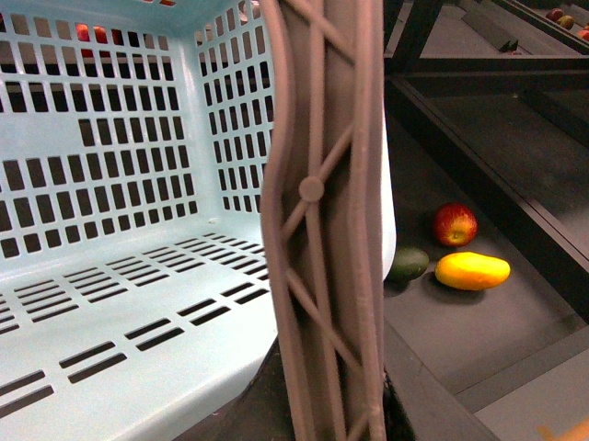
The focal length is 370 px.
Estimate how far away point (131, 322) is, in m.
0.220
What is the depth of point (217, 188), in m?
0.364
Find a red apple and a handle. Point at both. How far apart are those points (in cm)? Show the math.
Red apple: at (456, 224), depth ≈ 67.9 cm
Handle: at (322, 230), depth ≈ 7.1 cm
Gap across the image ≈ 29.5 cm
Depth gap = 67.9 - 7.1 = 60.8 cm
Total distance = √(gap across the image² + depth gap²) = √(29.5² + 60.8²) = 67.6 cm
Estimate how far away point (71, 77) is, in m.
0.294
